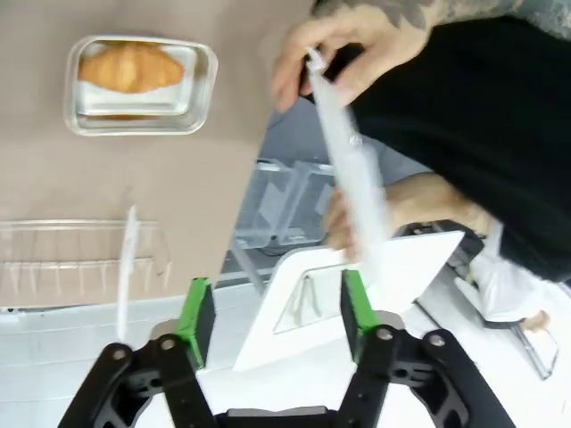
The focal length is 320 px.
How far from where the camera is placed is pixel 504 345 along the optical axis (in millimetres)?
2361

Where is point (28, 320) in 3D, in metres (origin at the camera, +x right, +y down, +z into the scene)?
(-1.403, 0.547, 1.314)

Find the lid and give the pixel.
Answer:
(348,187)

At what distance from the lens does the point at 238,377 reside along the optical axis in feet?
5.221

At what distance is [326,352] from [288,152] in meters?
1.252

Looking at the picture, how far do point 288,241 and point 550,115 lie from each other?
1885 millimetres

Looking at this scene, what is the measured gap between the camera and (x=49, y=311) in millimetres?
1434

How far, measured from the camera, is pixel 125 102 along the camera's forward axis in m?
0.396

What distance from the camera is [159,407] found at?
1310 mm

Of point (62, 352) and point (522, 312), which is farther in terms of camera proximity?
point (522, 312)

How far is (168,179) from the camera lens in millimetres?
511

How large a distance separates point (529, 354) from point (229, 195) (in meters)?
3.296

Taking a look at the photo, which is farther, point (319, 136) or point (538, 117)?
point (319, 136)

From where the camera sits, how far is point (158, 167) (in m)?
0.487

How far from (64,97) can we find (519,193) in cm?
64.1

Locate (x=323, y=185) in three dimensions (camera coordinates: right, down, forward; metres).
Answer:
(0.240, -0.222, 2.025)

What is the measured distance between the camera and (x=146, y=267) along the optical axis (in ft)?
1.942

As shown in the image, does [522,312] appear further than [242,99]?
Yes
